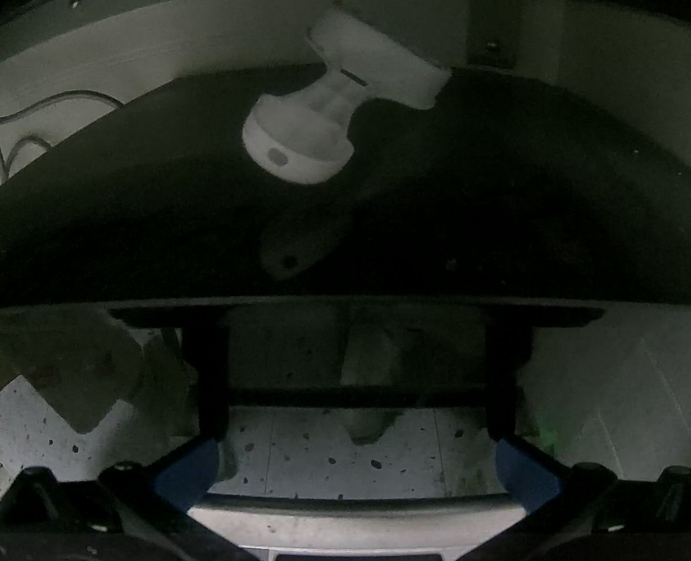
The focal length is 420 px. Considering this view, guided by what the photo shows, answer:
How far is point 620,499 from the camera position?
0.069 meters

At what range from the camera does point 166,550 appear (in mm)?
54

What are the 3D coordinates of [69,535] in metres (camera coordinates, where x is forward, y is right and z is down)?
(0.050, -0.047, 0.040)

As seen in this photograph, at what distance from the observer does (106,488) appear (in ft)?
0.229

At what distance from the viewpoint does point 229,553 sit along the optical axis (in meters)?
0.054

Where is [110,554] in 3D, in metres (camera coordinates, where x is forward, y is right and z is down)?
(0.048, -0.037, 0.040)

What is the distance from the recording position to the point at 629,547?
4.7 centimetres

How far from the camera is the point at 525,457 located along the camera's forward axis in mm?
100

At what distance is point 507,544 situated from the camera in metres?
0.055

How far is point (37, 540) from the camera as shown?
0.046m
